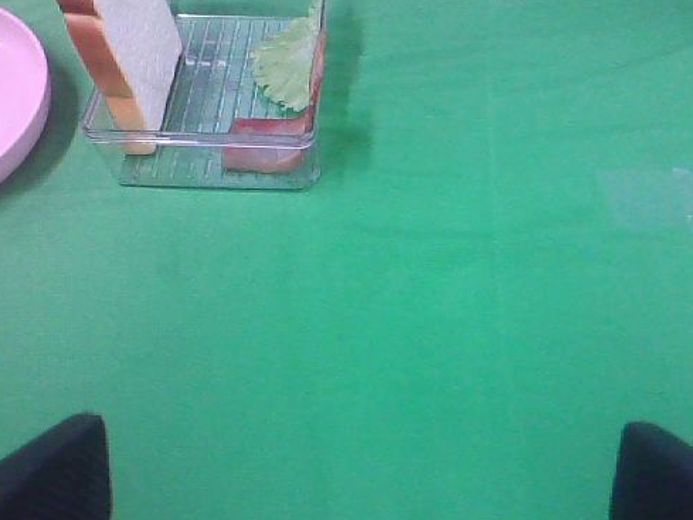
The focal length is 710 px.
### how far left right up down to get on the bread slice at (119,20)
Left: 13.1 cm; up: 6.8 cm.

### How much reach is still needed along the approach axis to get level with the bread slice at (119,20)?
32.6 cm.

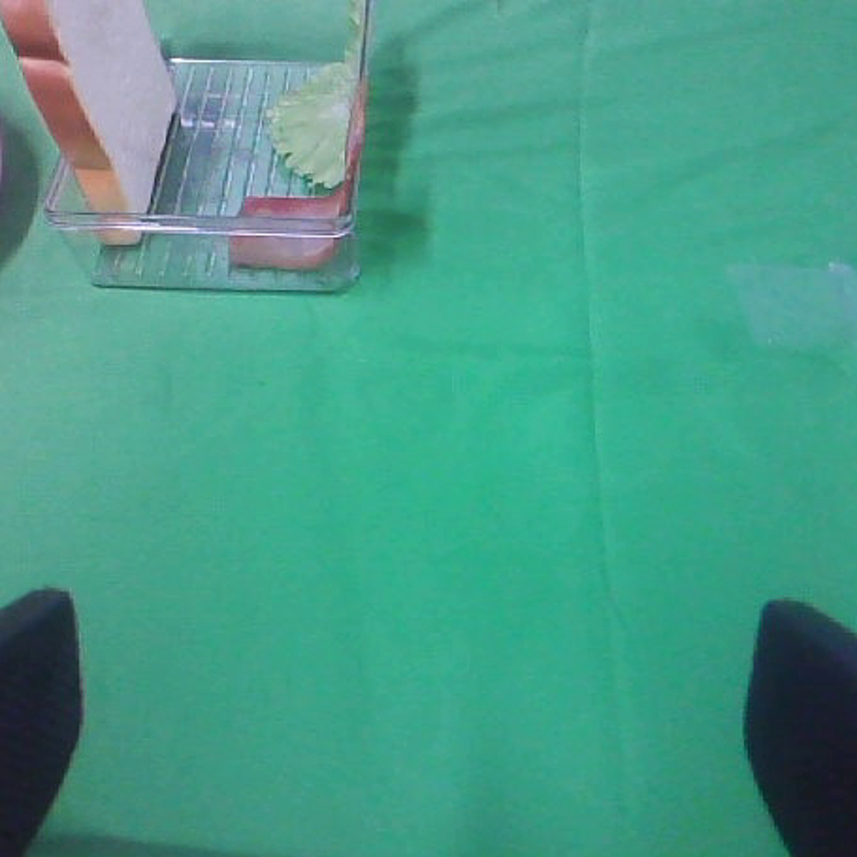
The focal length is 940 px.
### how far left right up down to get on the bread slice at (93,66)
Left: 13.1 cm; up: 6.8 cm.

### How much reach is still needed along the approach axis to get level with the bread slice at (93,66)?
32.6 cm.

